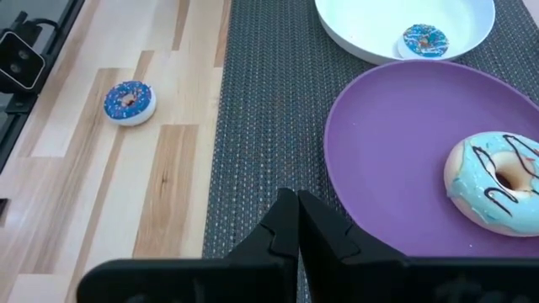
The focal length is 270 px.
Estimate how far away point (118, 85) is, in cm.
27.0
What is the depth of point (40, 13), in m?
0.34
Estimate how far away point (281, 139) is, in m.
0.26
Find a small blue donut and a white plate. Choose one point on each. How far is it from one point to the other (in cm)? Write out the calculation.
Small blue donut: at (425, 39), depth ≈ 28.2 cm
White plate: at (365, 24), depth ≈ 31.7 cm
Offset in the image plane ≈ 5.9 cm
Depth offset = 31.7 − 28.2 = 3.5 cm
Straight-line distance = √(offset in the image plane² + depth offset²) = √(5.9² + 3.5²) = 6.9 cm
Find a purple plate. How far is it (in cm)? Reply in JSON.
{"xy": [416, 104], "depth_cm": 26.4}
